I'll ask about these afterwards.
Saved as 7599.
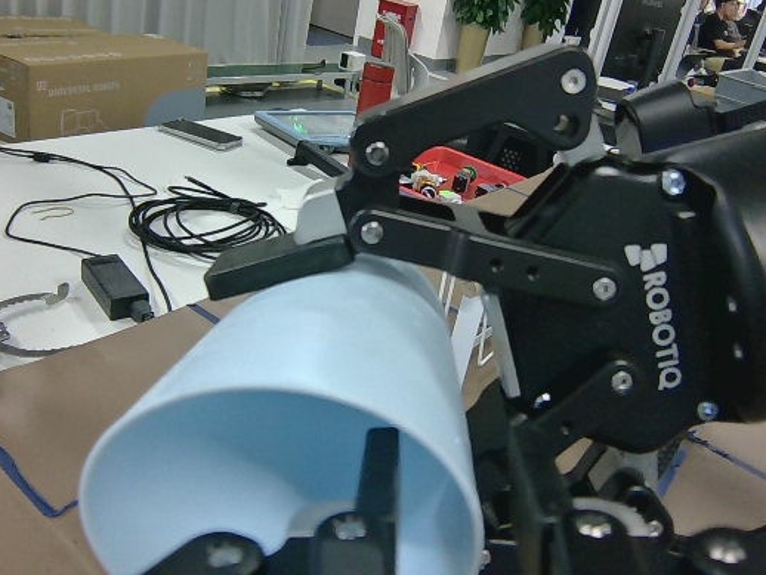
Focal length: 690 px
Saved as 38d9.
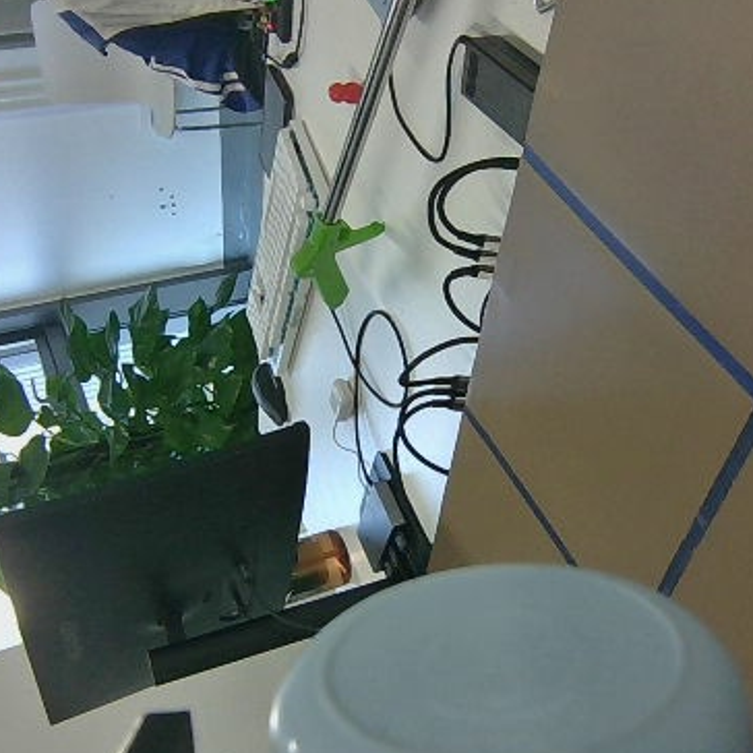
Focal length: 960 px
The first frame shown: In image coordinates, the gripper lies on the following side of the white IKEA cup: right.
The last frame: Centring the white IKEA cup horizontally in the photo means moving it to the left.
